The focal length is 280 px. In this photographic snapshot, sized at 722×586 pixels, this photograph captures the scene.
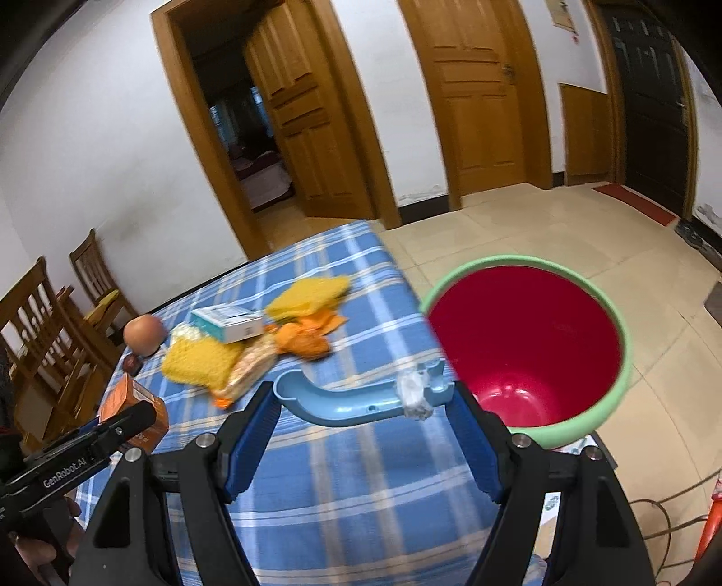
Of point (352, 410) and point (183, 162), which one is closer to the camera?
point (352, 410)

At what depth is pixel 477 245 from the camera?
4.292 ft

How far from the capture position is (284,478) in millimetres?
175

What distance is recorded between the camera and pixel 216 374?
8.97 inches

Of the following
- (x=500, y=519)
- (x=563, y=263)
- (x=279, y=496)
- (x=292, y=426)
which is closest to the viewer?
(x=500, y=519)

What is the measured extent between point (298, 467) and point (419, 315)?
0.174m

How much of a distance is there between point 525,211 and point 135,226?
2.492m

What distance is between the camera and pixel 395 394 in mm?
109

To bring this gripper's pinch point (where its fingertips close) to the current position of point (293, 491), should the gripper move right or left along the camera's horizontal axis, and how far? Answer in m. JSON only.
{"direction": "left", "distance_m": 0.051}

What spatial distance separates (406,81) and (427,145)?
0.416 meters

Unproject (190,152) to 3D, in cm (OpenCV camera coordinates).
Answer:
(-94.8, -88.9, 112.2)

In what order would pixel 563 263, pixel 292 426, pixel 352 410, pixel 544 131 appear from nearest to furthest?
pixel 352 410 → pixel 292 426 → pixel 563 263 → pixel 544 131

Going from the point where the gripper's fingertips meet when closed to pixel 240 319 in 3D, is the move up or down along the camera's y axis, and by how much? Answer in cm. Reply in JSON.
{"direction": "up", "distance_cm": 3.0}

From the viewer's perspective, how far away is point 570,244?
110.7 cm

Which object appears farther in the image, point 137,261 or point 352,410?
point 137,261

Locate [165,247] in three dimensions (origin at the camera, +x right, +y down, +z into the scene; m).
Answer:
(-1.255, -0.421, 1.412)

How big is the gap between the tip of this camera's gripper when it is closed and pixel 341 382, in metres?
0.106

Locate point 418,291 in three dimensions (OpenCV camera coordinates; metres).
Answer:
(0.241, -0.093, 1.172)

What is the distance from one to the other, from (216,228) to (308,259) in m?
1.367

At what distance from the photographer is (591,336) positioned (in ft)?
0.820

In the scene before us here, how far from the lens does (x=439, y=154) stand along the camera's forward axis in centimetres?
142.6

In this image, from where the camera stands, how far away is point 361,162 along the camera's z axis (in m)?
1.545

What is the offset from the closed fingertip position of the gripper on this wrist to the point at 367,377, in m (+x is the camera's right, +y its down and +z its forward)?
(0.003, 0.017, 0.098)

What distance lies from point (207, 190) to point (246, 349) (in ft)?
4.830

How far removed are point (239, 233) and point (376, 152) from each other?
926 millimetres

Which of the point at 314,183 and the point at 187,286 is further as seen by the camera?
the point at 314,183

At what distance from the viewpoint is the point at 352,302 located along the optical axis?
1.002ft
